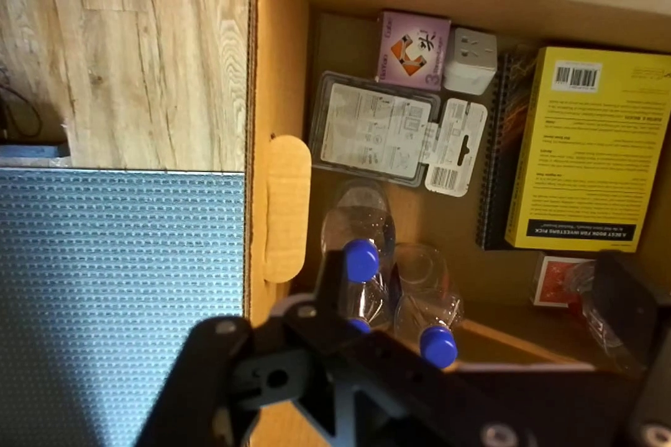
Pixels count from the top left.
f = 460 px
Q: The white adapter width?
1) 0.080 metres
2) 0.049 metres
A: 2
Q: Please identify which of the purple cube box and the red card deck is nearest the camera.
1) the purple cube box
2) the red card deck
A: 1
Q: Estimate the distance from the camera to the yellow book.
1) 0.470 metres
2) 1.469 metres
3) 1.005 metres
4) 0.687 metres
A: 1
Q: How far away from the viewer does the white adapter sit?
1) 0.423 metres
2) 0.212 metres
A: 1
